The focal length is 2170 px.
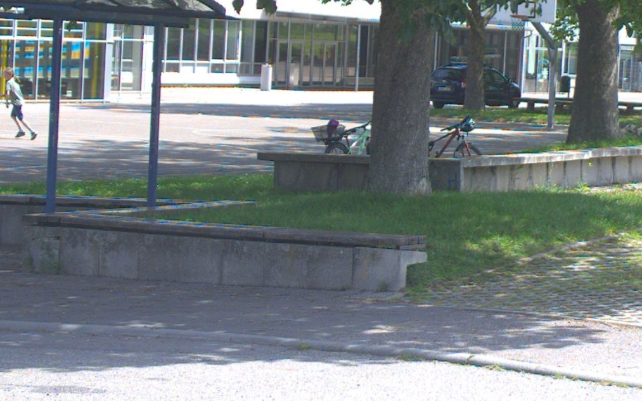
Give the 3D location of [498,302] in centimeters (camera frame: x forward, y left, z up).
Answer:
(1576, -129, -74)

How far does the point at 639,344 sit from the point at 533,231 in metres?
4.61

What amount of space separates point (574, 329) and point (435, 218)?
13.2 feet

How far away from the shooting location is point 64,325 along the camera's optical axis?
14978 millimetres

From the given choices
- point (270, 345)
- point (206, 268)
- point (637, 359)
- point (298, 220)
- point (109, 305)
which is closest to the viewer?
point (637, 359)

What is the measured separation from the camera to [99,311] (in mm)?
15716

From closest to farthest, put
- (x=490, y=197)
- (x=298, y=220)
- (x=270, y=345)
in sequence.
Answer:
(x=270, y=345) < (x=298, y=220) < (x=490, y=197)

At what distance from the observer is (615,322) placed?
14.7 metres

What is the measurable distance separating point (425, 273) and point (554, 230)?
254 cm

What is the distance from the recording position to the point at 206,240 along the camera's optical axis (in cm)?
1708

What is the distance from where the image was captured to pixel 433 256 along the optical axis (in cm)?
1620

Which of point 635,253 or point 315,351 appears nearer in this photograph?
point 315,351

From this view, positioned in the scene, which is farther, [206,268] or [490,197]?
[490,197]

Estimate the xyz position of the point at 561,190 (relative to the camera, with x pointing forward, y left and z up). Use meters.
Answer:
(22.62, -2.52, 0.10)

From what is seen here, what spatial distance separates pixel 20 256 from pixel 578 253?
545 centimetres

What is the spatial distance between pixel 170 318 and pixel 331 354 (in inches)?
75.7

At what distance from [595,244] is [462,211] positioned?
1.17 m

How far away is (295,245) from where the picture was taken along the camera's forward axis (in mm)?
16638

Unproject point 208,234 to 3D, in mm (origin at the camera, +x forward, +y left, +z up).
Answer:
(17031, 878, -259)

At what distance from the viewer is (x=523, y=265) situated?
17.2m

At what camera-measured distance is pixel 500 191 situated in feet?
70.0

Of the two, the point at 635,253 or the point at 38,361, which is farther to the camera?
the point at 635,253

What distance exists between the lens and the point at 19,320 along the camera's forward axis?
15.2m
